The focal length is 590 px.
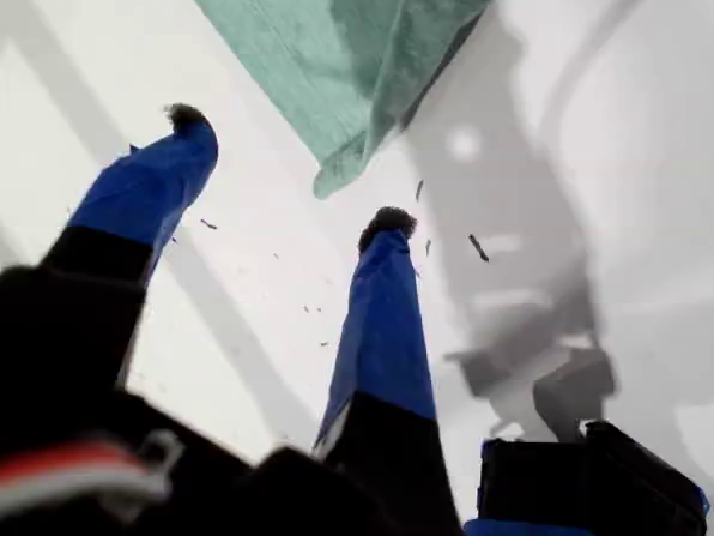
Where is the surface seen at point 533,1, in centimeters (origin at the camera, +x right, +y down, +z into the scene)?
(6.8, -10.2, 22.6)

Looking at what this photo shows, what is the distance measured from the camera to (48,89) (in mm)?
333

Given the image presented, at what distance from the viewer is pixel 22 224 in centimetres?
39.5

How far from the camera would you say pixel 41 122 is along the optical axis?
34.6 cm

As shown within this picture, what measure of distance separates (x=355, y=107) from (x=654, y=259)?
14.7 cm

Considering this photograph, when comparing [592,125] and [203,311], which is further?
[203,311]

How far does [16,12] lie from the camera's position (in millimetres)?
316

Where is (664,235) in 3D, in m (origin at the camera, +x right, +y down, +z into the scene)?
(0.129, -0.014, 0.247)

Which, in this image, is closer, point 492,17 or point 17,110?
point 492,17

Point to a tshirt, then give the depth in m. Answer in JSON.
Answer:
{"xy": [328, 49], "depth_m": 0.263}

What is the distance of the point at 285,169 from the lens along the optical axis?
299 millimetres

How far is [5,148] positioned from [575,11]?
334 millimetres

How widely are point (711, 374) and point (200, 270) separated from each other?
0.893ft

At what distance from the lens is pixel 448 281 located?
294mm

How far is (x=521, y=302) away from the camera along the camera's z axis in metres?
0.286

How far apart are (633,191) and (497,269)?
68mm

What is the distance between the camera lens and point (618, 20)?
8.61 inches
